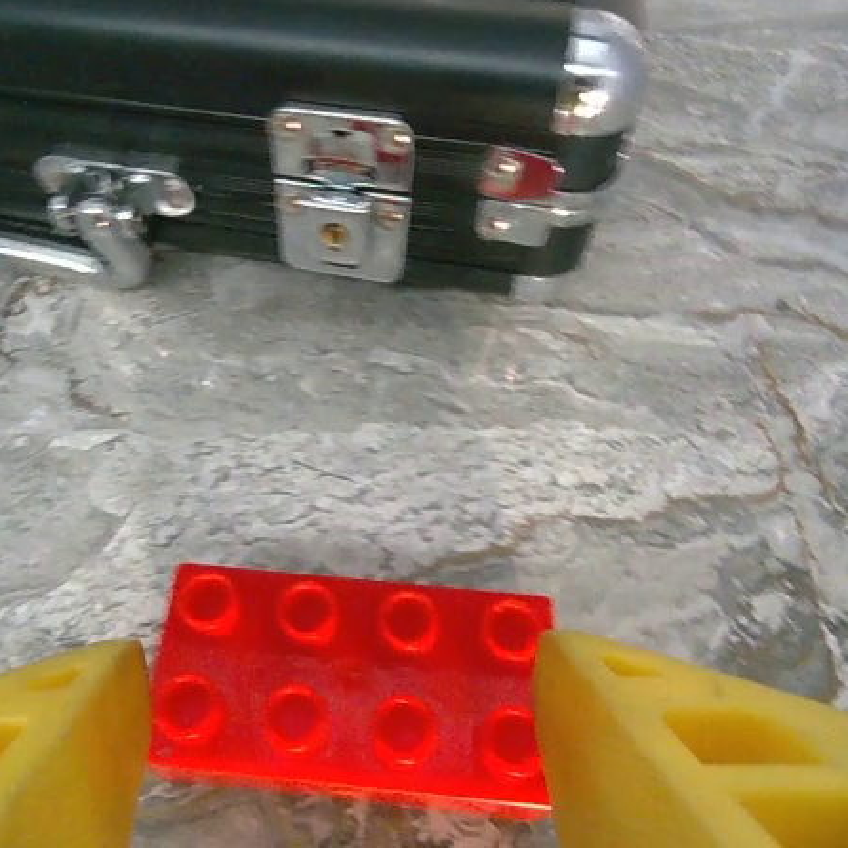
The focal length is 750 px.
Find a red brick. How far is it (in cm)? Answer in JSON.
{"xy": [351, 696], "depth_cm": 11.2}
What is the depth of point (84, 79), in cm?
14.4
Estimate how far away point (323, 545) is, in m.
0.148
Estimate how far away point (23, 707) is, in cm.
7.3
